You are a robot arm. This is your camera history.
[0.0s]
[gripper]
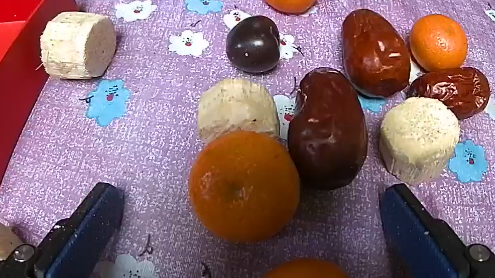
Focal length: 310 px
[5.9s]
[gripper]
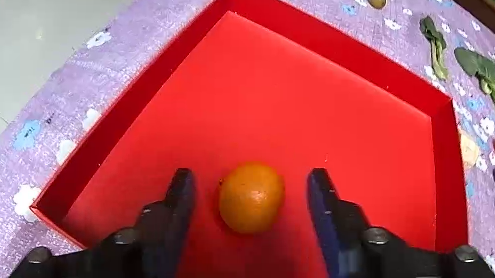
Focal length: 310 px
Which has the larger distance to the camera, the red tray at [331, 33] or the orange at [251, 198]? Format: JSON {"value": "red tray"}
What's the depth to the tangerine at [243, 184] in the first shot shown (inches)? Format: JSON {"value_in": 3.4}
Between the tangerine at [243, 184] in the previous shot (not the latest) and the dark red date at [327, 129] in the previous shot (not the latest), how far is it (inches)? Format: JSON {"value_in": 1.3}
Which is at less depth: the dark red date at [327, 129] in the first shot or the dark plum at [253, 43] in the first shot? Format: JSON {"value": "dark red date"}
